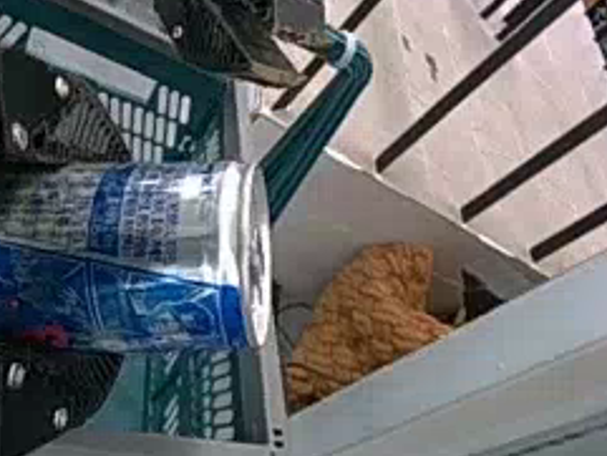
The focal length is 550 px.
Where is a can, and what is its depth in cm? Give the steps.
Location: (99, 258)
Edge pixels: (58, 170), (61, 346)
Size in the image = sqrt((61 - 58)**2 + (346 - 170)**2) = 176 px
Actual size ~ 4.6 cm
Depth = focal length * actual size / size in the image = 550 * 4.6 / 176 = 14.4 cm
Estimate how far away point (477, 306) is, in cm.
131.0
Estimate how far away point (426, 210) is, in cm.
123.3
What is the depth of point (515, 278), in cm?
139.1
